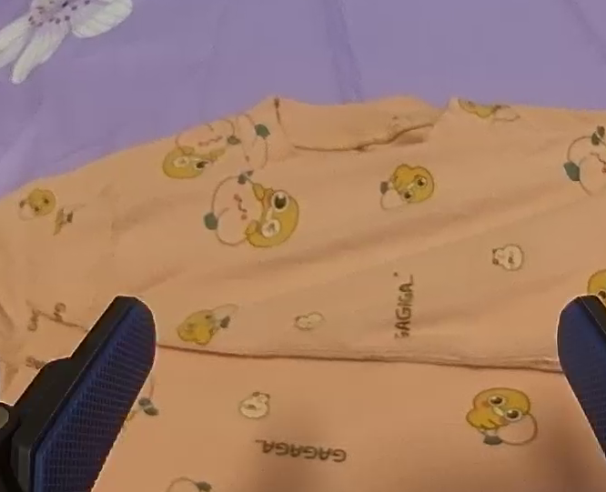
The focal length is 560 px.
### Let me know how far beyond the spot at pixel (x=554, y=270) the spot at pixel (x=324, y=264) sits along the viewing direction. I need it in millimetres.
40

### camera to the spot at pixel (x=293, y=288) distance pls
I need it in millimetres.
251

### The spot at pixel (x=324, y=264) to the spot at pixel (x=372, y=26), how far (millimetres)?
198

